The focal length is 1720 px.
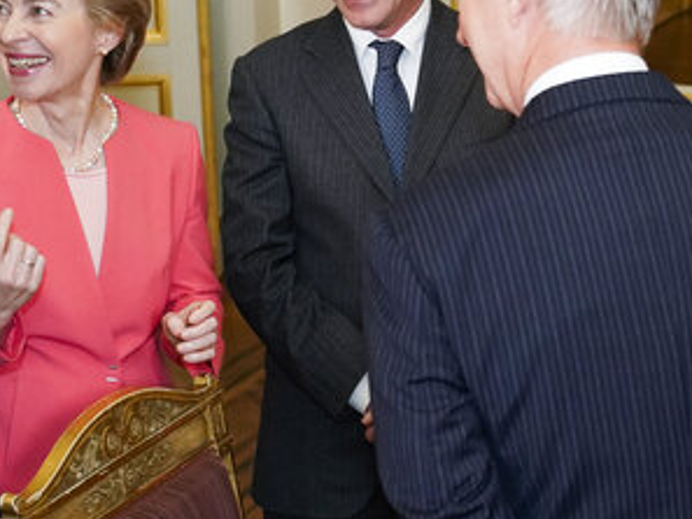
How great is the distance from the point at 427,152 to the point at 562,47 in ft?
3.04

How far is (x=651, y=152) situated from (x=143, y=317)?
1078 mm

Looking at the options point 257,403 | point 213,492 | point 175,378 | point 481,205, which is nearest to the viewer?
point 481,205

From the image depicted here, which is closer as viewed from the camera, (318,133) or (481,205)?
(481,205)

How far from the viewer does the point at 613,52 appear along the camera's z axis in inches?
62.4

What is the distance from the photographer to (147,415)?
2.11 metres

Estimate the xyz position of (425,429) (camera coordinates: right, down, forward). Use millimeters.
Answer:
(71, 153, 1549)

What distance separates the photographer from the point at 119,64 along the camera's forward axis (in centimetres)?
251

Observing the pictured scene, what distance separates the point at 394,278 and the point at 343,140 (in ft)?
3.12

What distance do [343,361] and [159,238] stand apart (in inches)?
12.5

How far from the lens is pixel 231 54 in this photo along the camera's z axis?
591cm

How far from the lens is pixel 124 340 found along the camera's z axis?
243 cm

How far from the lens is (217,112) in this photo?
5.89 m

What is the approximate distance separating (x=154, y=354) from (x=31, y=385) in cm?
21

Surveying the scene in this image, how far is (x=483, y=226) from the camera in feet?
5.02

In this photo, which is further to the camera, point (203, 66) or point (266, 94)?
point (203, 66)

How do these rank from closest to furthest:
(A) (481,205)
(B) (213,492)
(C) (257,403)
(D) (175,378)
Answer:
(A) (481,205), (B) (213,492), (D) (175,378), (C) (257,403)

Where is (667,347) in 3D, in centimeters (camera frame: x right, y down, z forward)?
(29, 8, 155)

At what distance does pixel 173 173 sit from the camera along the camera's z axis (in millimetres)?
2515

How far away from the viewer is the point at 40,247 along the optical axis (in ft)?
7.79

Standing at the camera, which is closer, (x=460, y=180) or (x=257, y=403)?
(x=460, y=180)

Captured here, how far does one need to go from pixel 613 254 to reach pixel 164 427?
0.79 meters

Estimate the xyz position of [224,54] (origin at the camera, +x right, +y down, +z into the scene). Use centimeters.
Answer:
(-41, -70, 590)
